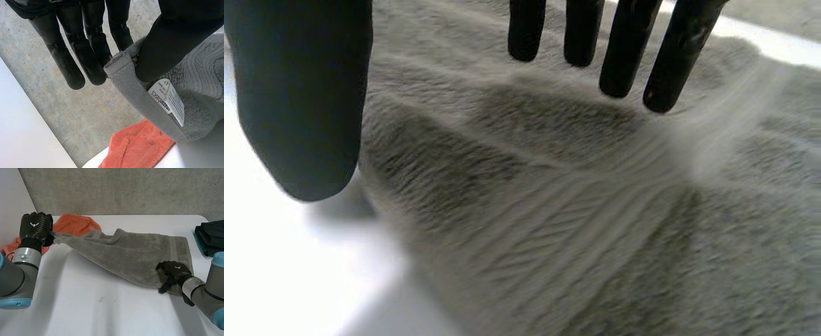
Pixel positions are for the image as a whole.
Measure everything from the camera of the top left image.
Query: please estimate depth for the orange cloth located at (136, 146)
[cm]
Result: 43.1 centimetres
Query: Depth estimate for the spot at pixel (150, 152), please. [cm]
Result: 34.7 centimetres
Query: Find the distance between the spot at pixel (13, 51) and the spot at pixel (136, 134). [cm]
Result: 65.8 centimetres
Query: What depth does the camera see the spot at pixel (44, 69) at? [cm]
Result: 63.7 centimetres
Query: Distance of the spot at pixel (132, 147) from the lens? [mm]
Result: 447 millimetres
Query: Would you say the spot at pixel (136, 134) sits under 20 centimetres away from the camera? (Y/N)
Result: N
